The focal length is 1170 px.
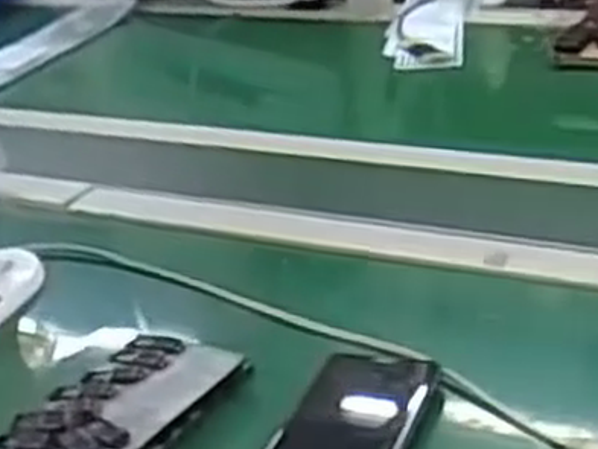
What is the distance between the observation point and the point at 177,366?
2.337 ft

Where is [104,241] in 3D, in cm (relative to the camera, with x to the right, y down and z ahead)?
(-14.8, 1.3, 91.0)

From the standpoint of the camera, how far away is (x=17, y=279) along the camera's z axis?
0.875 meters

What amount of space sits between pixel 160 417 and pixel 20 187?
487 mm

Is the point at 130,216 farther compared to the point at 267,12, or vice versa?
the point at 267,12

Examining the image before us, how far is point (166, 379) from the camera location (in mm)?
696

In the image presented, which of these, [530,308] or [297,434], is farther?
[530,308]

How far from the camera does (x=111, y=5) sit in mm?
1546

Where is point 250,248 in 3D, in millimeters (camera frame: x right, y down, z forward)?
(-37, 19, 903)

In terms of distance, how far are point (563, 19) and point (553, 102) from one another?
27.8 centimetres

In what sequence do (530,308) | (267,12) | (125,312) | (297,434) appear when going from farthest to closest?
(267,12)
(125,312)
(530,308)
(297,434)

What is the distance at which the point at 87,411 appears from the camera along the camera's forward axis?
67.2 centimetres

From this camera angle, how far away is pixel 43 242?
90.5 cm

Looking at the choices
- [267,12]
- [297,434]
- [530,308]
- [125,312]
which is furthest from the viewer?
[267,12]

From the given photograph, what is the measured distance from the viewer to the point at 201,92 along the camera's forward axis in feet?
5.111

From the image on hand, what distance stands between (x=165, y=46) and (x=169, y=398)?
0.942 m

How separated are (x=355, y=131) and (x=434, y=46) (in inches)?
9.25

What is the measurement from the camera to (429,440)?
25.47 inches

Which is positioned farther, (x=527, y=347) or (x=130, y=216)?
(x=130, y=216)

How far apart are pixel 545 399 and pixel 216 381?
198mm

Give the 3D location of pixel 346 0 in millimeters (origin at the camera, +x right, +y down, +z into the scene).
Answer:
(59, -275, 1450)

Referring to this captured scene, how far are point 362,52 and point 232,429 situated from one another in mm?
867

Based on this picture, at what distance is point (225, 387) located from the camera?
70.5cm
